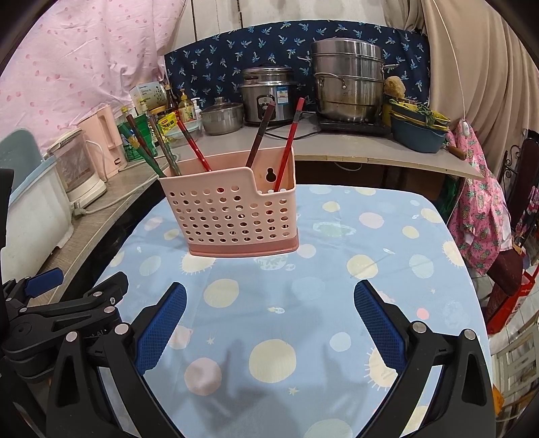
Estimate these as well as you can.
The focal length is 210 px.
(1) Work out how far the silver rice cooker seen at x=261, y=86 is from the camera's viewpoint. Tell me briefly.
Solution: I'd estimate 67.8 cm.
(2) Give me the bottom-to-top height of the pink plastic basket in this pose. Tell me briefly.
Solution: It stands 14.1 cm high.
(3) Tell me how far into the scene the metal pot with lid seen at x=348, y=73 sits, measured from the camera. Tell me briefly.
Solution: Roughly 52.0 cm.
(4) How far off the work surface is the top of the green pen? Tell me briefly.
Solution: It reaches 22.4 cm.
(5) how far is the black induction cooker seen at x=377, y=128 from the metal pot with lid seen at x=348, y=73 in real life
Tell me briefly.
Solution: ~22.6 cm
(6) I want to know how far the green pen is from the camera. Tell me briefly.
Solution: Around 19.1 cm.
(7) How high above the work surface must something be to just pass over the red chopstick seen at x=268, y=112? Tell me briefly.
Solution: Its top is 20.8 cm up.
